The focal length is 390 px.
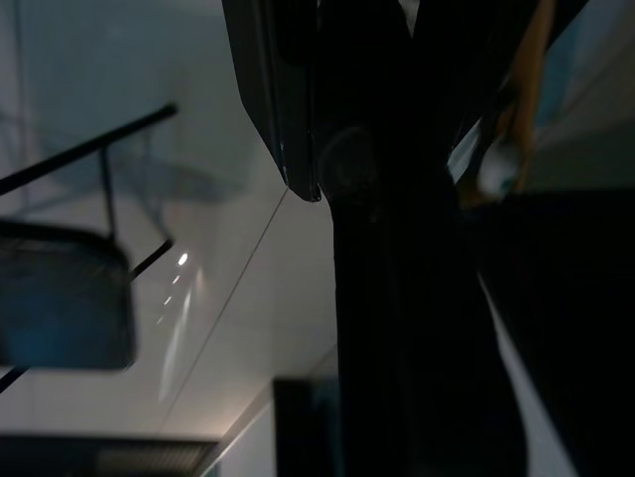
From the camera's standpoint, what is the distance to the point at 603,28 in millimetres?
736

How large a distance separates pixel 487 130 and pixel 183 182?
2.156 feet

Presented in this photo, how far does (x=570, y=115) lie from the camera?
835 mm

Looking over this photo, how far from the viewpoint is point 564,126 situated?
85.2cm

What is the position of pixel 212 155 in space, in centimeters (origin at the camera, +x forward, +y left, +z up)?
(80.1, 21.6, 17.9)

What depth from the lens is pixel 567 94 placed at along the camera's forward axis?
80.2cm

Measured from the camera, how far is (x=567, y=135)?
87.3cm

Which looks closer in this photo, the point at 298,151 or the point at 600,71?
the point at 298,151

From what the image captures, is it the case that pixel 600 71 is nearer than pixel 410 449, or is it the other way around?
pixel 410 449

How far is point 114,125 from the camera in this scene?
775 mm

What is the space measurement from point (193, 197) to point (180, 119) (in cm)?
17.0

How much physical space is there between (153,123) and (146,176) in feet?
0.397

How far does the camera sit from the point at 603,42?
2.457 feet

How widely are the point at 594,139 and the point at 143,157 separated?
3.290ft

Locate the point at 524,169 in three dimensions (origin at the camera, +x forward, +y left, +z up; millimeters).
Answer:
(879, -464, 166)

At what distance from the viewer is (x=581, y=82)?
789 millimetres

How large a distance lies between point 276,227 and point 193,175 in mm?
222

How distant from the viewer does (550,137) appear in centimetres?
86.5

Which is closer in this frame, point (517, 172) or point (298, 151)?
point (298, 151)

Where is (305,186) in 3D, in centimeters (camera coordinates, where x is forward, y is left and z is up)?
(8.3, 0.3, 1.2)

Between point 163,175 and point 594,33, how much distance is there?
0.899 meters
